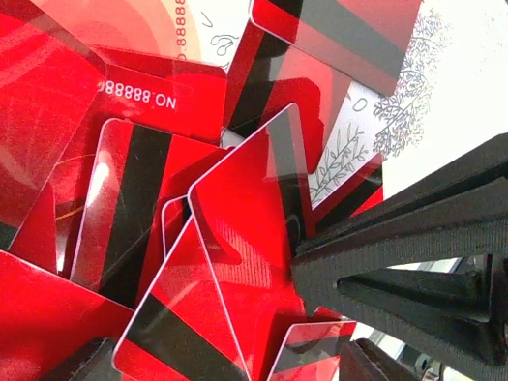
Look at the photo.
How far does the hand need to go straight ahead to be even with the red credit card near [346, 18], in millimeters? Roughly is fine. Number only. 78
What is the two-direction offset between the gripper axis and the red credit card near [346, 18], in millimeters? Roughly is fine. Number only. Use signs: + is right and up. (37, 70)
